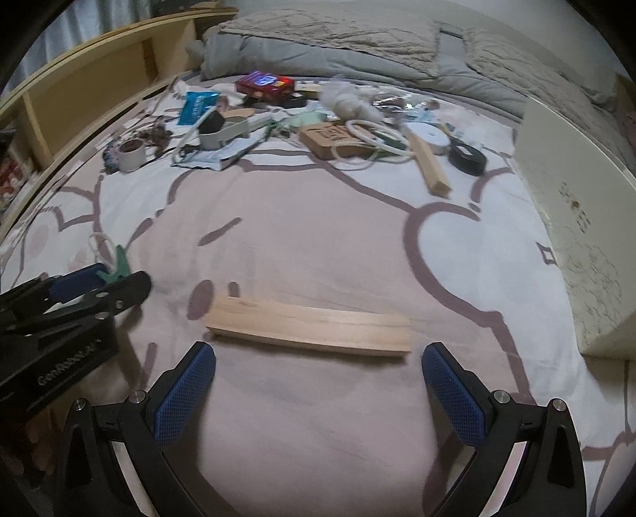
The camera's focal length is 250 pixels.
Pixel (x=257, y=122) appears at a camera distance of 26.8 centimetres.
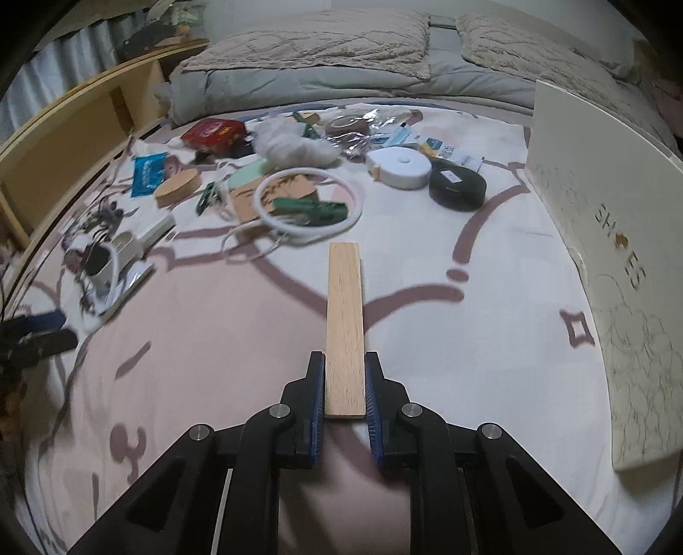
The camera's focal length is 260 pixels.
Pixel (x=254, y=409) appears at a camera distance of 10.6 centimetres.
